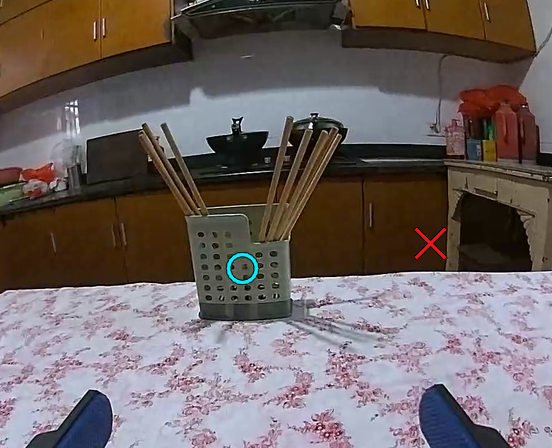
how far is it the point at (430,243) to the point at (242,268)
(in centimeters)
140.0
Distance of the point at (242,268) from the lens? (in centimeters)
47.0
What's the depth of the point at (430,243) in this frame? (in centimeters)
164.1
